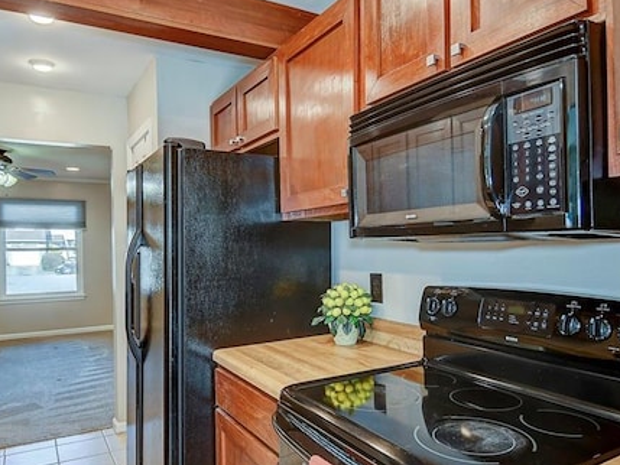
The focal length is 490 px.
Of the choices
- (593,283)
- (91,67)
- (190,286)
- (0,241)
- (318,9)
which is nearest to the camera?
(593,283)

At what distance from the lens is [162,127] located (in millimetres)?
2694

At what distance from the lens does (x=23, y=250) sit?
6866mm

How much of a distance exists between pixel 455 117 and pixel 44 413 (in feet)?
12.9

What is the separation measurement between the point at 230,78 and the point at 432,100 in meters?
1.95

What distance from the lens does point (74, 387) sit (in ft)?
14.7

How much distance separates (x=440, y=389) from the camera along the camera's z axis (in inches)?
53.1

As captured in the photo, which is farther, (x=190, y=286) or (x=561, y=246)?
(x=190, y=286)

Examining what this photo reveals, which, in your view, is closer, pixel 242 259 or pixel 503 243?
pixel 503 243

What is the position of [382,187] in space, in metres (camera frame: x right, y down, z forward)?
(0.20, -0.13, 1.38)

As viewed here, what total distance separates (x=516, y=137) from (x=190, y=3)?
59.6 inches

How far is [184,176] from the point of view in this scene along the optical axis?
6.10ft

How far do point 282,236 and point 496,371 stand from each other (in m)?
1.02

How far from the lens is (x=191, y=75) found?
2797 mm

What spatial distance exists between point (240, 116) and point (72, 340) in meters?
5.54

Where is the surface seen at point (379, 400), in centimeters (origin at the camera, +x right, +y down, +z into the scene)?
(18, 43, 125)

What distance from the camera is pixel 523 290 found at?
1.37m

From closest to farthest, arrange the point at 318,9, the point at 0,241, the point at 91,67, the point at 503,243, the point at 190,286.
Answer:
the point at 503,243 < the point at 190,286 < the point at 318,9 < the point at 91,67 < the point at 0,241

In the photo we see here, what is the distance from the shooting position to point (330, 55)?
66.4 inches

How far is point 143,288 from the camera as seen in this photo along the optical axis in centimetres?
213

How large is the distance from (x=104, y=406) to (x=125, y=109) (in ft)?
7.67

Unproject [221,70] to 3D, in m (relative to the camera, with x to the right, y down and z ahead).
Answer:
(-0.51, -0.94, 2.87)

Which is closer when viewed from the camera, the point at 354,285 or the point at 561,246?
the point at 561,246
